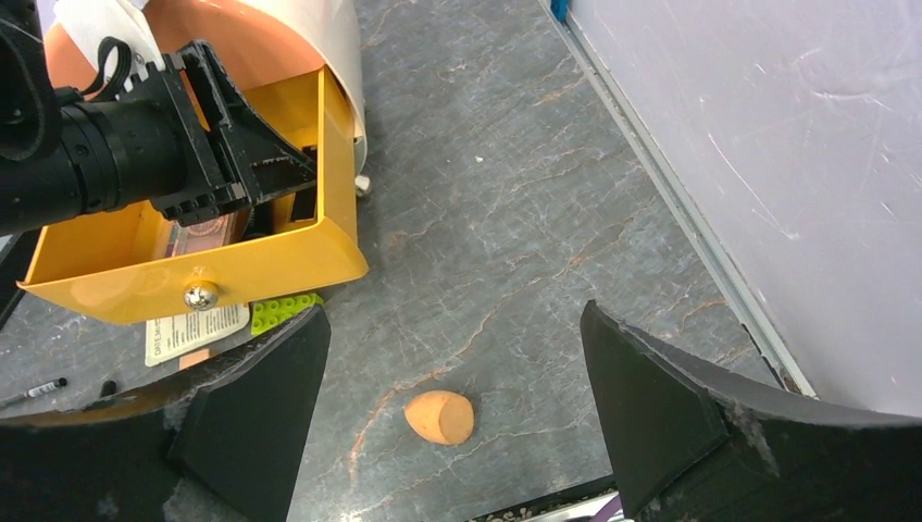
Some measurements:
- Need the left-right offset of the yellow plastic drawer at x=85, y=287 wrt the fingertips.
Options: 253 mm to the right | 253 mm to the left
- 253 mm to the left
